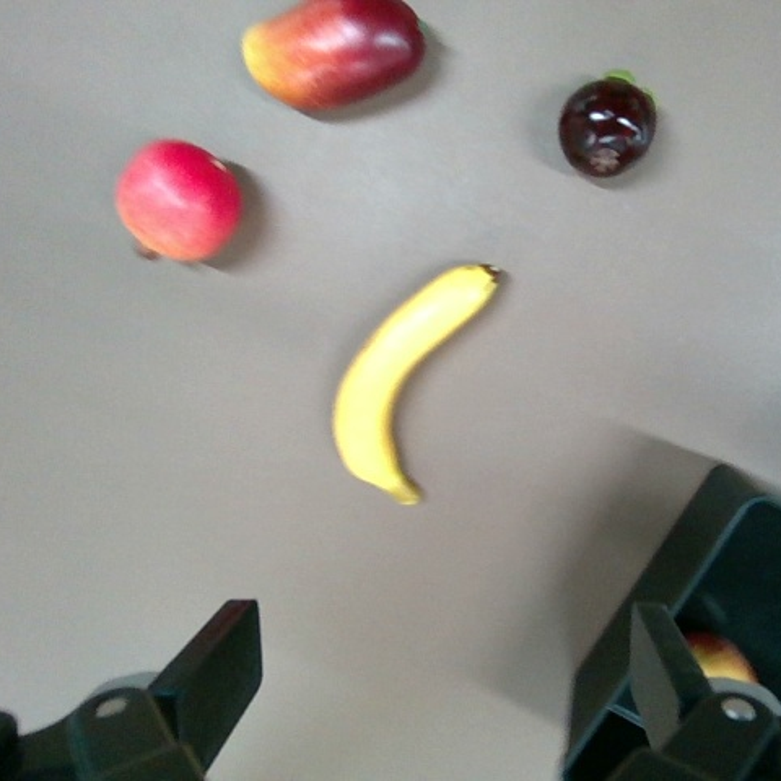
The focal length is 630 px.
[request] With respect to the apple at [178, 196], does a leftward slide of the gripper in the camera image move it toward it or away from it?
[reply] Toward it.
[request] From the camera's view, a person staring at the apple hears 'look at the banana'. Which way do they turn, right or left?
[reply] Right.
